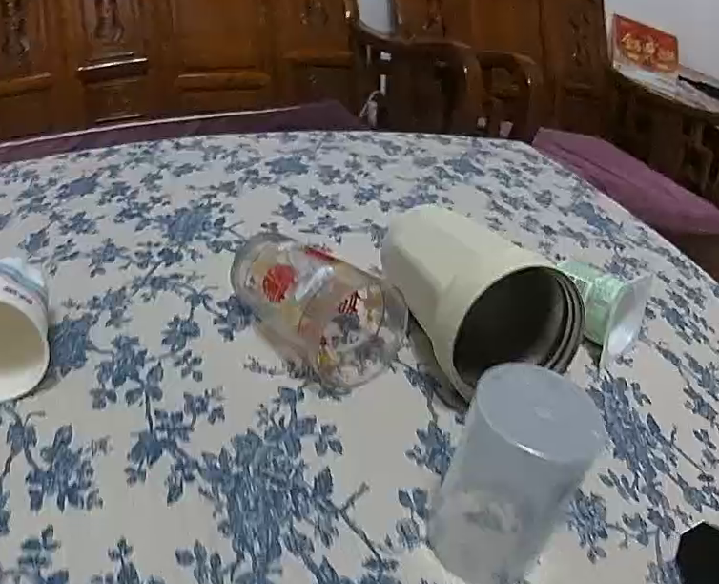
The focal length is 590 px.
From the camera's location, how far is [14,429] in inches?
10.66

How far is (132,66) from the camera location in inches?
49.02

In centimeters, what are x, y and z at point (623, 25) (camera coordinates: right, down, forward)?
(88.1, -88.6, 161.6)

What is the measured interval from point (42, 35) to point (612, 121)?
154.3cm

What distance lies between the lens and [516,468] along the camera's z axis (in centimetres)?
20.2

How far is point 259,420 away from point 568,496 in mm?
166

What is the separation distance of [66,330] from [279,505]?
0.200 metres

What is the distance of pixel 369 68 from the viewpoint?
52.37 inches

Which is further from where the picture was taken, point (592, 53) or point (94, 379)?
point (592, 53)

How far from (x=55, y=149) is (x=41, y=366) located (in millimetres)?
966

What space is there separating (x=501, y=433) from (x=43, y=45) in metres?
1.378

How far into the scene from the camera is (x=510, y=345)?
36.1 centimetres

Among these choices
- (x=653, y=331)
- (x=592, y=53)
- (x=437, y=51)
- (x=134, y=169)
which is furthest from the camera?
(x=592, y=53)

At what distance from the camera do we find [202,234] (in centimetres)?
49.0

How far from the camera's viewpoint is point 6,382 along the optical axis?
286mm

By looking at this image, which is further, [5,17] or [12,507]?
[5,17]

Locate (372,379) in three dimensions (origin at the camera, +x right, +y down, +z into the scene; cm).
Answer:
(0.8, 5.1, 34.4)

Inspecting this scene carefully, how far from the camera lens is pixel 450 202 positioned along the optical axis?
62.0cm

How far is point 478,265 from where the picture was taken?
31.3cm

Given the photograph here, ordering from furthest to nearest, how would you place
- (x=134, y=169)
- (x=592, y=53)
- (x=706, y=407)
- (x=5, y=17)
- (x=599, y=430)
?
(x=592, y=53) → (x=5, y=17) → (x=134, y=169) → (x=706, y=407) → (x=599, y=430)

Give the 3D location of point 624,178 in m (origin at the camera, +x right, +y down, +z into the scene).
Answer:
(0.591, -0.275, 1.198)

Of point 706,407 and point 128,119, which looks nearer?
point 706,407

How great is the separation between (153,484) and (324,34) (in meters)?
1.344
